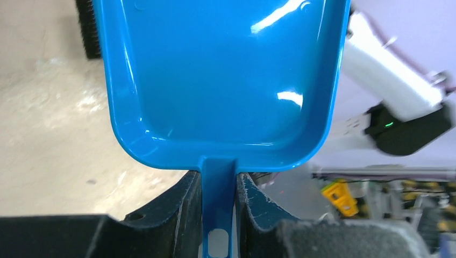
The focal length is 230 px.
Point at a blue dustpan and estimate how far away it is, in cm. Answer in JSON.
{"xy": [222, 66], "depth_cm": 13.4}
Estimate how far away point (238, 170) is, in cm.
12.6
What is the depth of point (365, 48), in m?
0.301
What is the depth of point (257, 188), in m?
0.101
